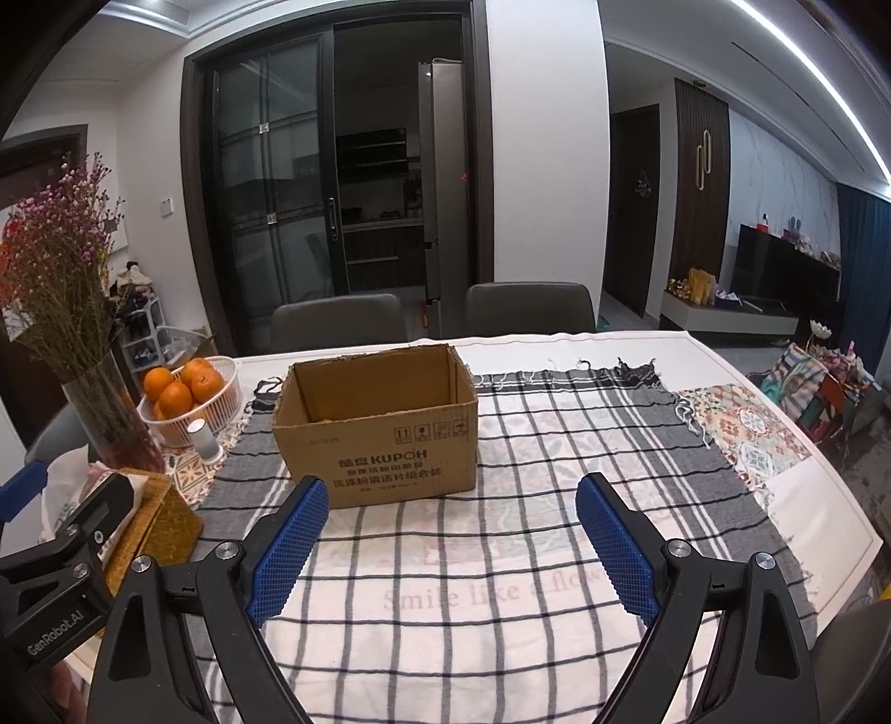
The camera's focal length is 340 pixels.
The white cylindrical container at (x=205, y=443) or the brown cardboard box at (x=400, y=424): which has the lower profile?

the white cylindrical container

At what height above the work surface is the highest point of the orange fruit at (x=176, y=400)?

about 11.5 centimetres

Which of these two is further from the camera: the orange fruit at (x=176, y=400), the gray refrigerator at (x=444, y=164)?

the gray refrigerator

